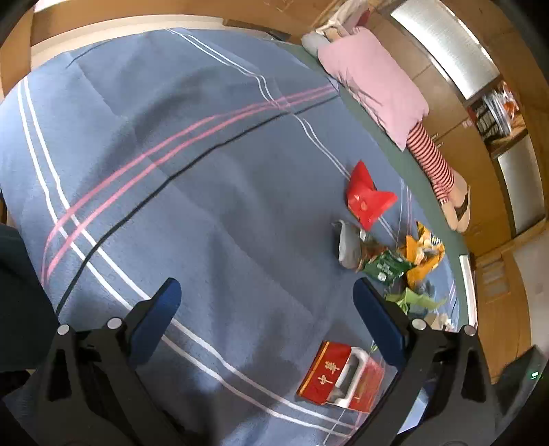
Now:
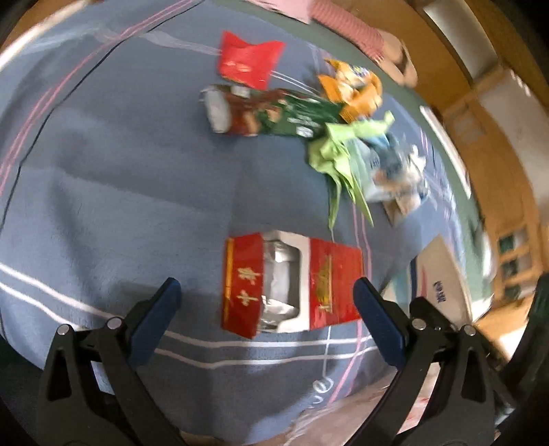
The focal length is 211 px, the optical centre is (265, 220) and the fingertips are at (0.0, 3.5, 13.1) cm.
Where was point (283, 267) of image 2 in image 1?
[347, 368]
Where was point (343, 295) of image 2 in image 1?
[367, 394]
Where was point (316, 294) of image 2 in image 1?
[357, 389]
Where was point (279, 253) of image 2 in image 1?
[351, 360]
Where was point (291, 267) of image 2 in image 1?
[350, 369]
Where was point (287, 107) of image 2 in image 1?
[381, 256]
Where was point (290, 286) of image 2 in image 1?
[345, 381]
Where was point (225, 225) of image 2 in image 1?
[324, 331]
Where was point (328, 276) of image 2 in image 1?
[365, 379]
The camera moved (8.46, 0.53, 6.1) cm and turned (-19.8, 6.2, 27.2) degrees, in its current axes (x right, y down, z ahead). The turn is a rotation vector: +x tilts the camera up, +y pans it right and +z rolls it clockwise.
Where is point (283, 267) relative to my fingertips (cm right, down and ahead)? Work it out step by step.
In image 1: (347, 368)
Lens distortion: too large to triangulate
Estimated depth ≈ 11.6 cm
Right of the camera = (x − centre x) × depth ÷ focal length = (283 − 265) × 11.6 ÷ 211 = 1.0 cm
Down from the camera = (y − centre y) × depth ÷ focal length = (267 − 220) × 11.6 ÷ 211 = 2.6 cm
Offset = (right, down, depth) − fingertips = (1.0, 2.6, 11.6) − (0.0, 3.5, 13.1) = (1.0, -0.9, -1.5) cm
Between the fingers? maybe
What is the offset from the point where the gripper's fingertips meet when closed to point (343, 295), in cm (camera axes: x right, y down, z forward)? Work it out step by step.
In image 1: (367, 394)
Lens distortion: too large to triangulate
Estimated depth ≈ 12.7 cm
Right of the camera ≈ 5.2 cm
Down from the camera ≈ 4.9 cm
Offset = (right, down, depth) − fingertips = (5.2, 4.9, 12.7) − (0.0, 3.5, 13.1) = (5.2, 1.4, -0.4) cm
Between the fingers? no
